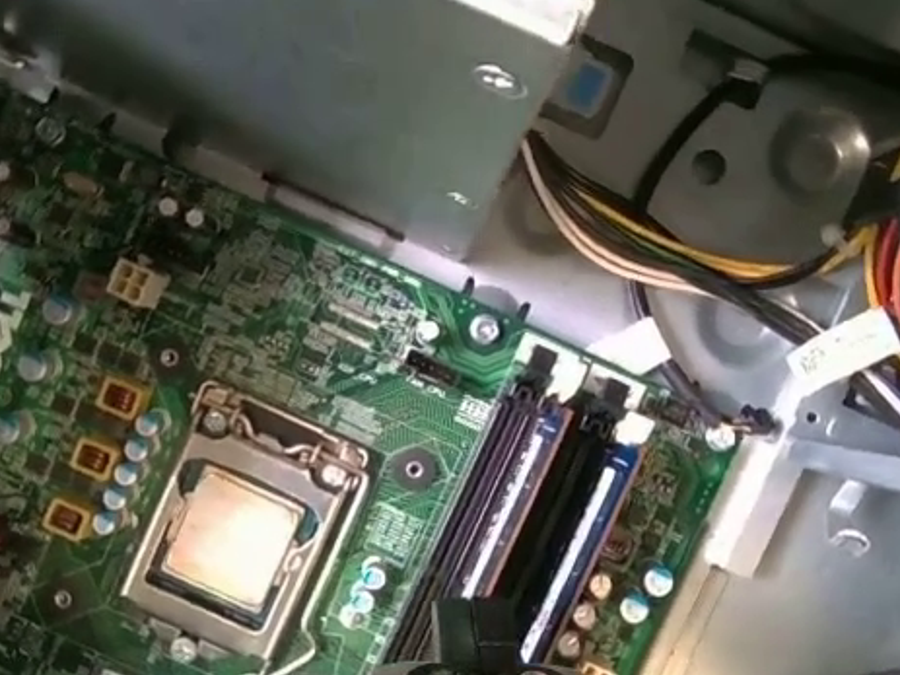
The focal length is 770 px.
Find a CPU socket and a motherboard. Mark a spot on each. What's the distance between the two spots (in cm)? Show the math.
CPU socket: pixel (259, 508), depth ~ 21.1 cm
Motherboard: pixel (189, 460), depth ~ 21.1 cm
Offset across the image ~ 2.4 cm
Depth offset = 21.1 - 21.1 = 0.0 cm
Distance = sqrt(offset across the image**2 + depth offset**2) = sqrt(2.4**2 + 0.0**2) = 2.4 cm
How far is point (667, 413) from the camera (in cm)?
21.3
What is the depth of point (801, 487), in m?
0.231
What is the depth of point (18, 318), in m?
0.214
